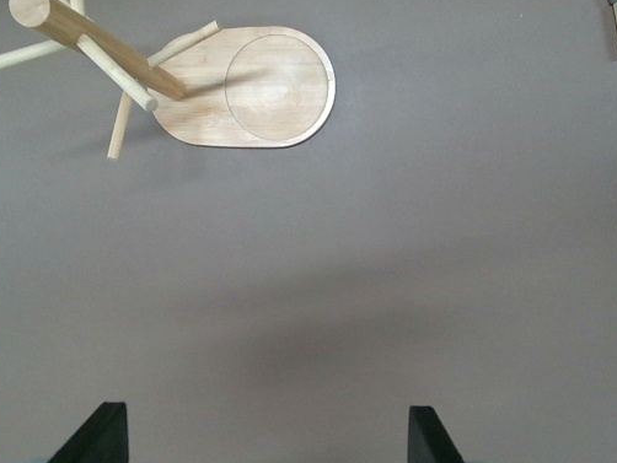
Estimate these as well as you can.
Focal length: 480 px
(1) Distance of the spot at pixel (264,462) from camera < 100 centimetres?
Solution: Yes
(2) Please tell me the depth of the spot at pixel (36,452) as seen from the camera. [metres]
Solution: 0.615
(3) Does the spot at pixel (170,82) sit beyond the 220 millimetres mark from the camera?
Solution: Yes
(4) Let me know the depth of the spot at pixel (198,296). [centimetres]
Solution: 58.7
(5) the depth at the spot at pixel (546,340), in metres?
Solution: 0.584
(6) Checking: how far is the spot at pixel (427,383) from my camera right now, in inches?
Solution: 23.4
